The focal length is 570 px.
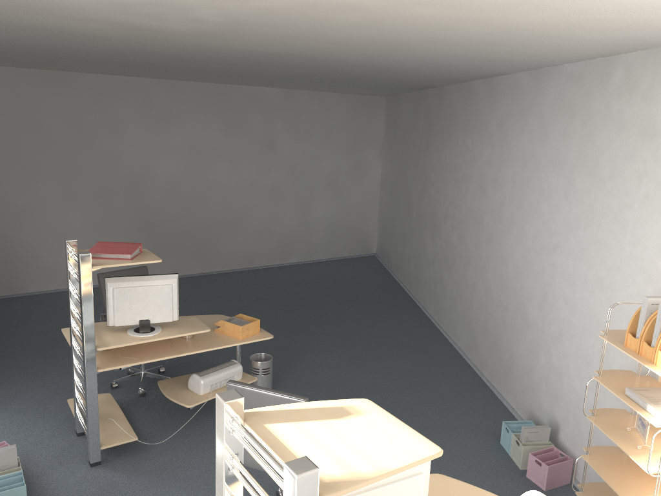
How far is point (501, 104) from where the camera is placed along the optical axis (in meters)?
5.54

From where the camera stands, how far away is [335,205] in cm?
1042

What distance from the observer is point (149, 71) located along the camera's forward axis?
22.7 feet

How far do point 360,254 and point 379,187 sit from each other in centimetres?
132

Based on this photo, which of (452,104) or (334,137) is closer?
(452,104)

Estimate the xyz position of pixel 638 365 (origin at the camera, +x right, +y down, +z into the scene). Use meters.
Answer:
(1.89, 0.72, 3.51)

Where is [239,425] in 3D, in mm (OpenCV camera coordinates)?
(-299, 582, 1873)

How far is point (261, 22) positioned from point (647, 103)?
234cm

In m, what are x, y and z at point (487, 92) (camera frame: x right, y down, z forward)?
(1.61, -1.60, 5.89)

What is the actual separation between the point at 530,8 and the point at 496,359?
3.82 m

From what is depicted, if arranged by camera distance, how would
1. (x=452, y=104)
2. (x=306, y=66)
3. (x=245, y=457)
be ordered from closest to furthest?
(x=245, y=457), (x=306, y=66), (x=452, y=104)

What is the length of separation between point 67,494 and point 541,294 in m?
3.81

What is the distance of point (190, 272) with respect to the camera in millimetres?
9115

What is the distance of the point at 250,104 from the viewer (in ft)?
29.9

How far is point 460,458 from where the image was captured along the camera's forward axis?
441 cm

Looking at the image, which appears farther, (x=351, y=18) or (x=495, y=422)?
(x=495, y=422)

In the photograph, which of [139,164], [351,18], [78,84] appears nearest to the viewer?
[351,18]

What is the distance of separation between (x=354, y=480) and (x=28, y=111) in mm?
7412

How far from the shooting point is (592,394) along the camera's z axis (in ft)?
13.0

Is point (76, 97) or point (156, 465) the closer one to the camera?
point (156, 465)

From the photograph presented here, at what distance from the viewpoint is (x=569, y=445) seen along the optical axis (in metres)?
4.25

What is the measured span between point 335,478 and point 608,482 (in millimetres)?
2179

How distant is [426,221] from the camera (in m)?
7.91
